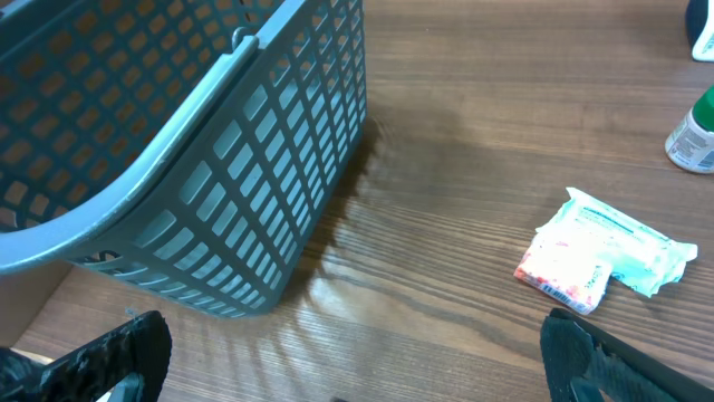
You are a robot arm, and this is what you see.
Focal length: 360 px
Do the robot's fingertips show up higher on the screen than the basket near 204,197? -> no
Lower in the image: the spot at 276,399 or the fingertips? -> the spot at 276,399
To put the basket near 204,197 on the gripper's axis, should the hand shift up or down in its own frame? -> down
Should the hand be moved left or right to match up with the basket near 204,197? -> left
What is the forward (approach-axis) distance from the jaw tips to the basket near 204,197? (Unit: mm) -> 136
